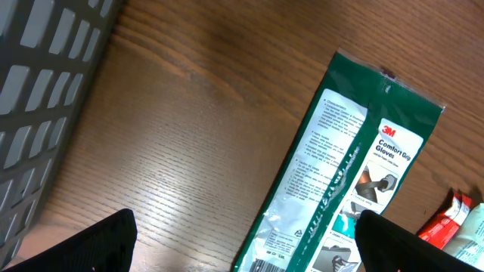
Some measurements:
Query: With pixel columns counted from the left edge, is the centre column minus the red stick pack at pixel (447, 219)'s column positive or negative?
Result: negative
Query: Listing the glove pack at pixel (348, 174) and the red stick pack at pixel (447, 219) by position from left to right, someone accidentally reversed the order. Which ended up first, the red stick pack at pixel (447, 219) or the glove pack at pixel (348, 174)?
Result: the red stick pack
